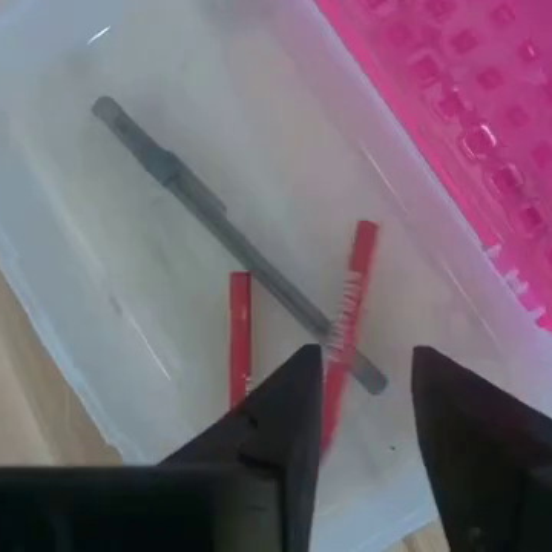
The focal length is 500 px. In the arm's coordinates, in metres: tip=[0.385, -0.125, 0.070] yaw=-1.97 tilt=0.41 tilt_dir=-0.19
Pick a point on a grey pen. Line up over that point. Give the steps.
Grey pen: at (160, 161)
Spot straight below the gripper: (367, 339)
Offset right in the picture ≈ -0.080 m
Offset up in the picture ≈ 0.068 m
Picture right, in the arm's axes = (cos(yaw), sin(yaw)) = (cos(-1.97), sin(-1.97)) = (-0.389, -0.921)
Picture up, in the arm's axes = (-sin(yaw), cos(yaw)) = (0.921, -0.389)
Move = offset right × picture right + offset up × picture up = -0.080 × (-0.389, -0.921) + 0.068 × (0.921, -0.389) = (0.094, 0.047) m
Target = tip + move = (0.385, -0.125) + (0.094, 0.047) = (0.479, -0.078) m
Length of the move = √(0.094² + 0.047²) = 0.105 m
Already lined up (within 0.02 m)? 0.105 ≥ 0.02, so no
